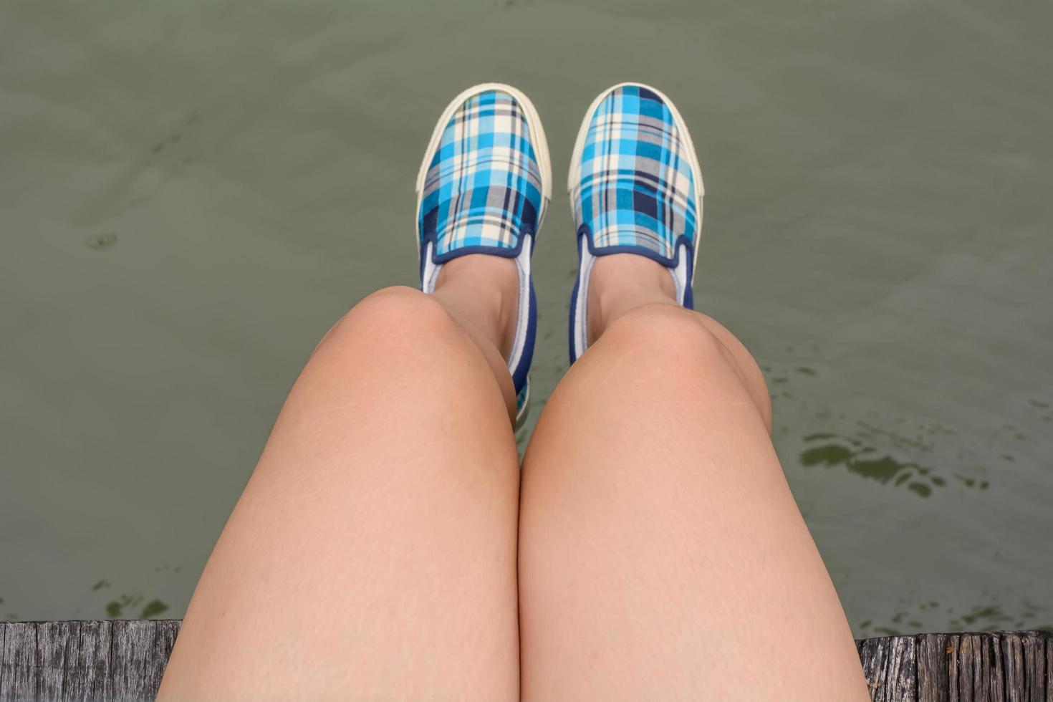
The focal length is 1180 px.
the pair of canvas sneakers width (real): 199 mm
the shoe at <486, 197> real-world length: 236 mm
gripper opening for the shoe at <486, 197>: 93 mm
the shoe at <486, 197> depth (from camera): 800 mm
